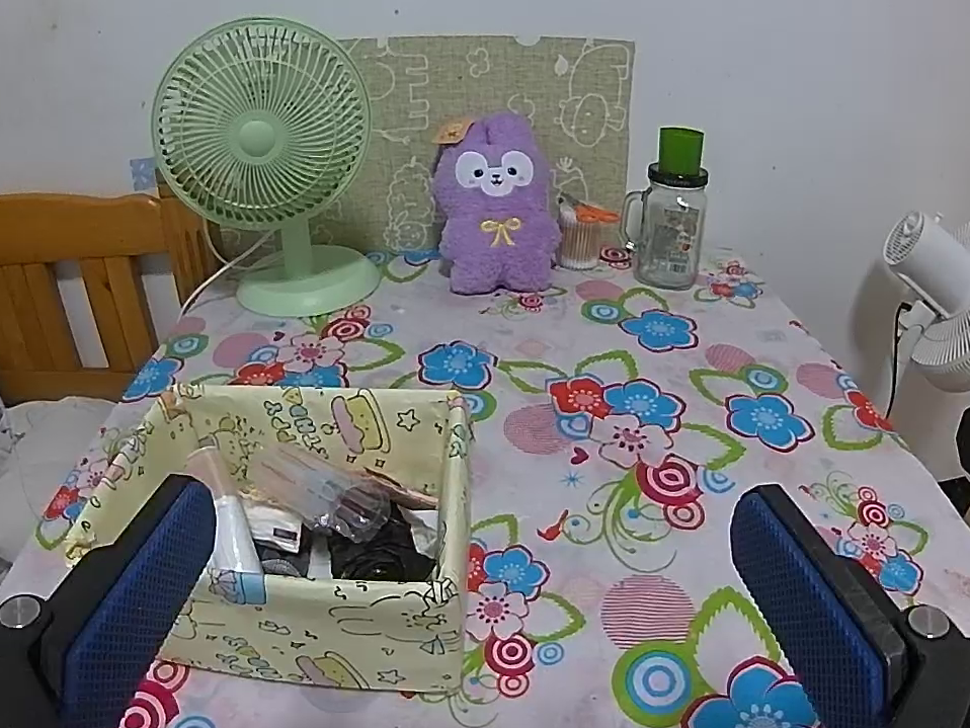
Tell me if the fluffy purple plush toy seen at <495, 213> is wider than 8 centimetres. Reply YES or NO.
YES.

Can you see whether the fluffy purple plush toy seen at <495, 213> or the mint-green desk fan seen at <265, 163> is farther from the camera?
The fluffy purple plush toy, it's more distant.

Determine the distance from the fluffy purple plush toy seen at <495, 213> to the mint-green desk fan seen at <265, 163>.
I'd say 26.5 centimetres.

